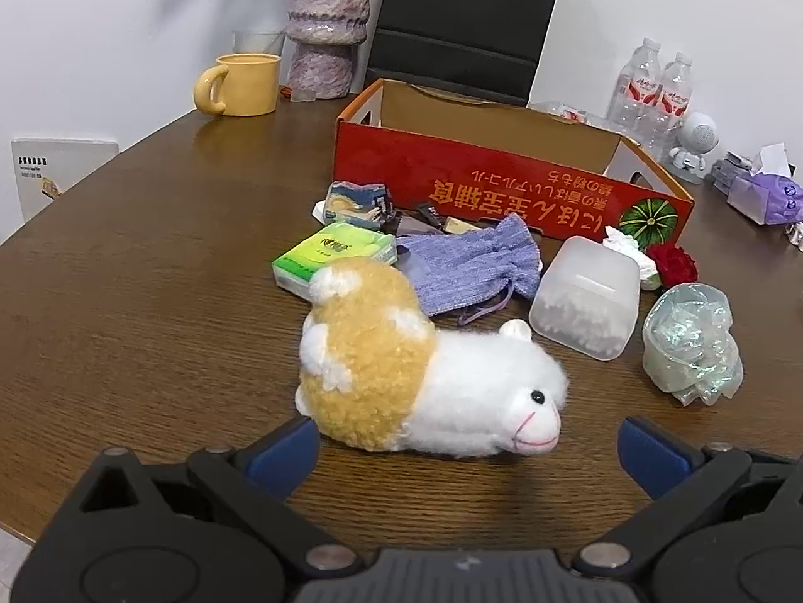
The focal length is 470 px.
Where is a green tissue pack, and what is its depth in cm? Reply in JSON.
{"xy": [334, 242], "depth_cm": 28.8}
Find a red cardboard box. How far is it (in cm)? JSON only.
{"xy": [478, 159], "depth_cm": 37.2}
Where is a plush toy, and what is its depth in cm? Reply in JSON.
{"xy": [387, 381], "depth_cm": 17.4}
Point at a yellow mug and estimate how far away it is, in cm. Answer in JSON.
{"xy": [244, 77], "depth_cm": 50.9}
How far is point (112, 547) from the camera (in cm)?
4.9
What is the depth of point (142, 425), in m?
0.176
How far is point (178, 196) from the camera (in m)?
0.344
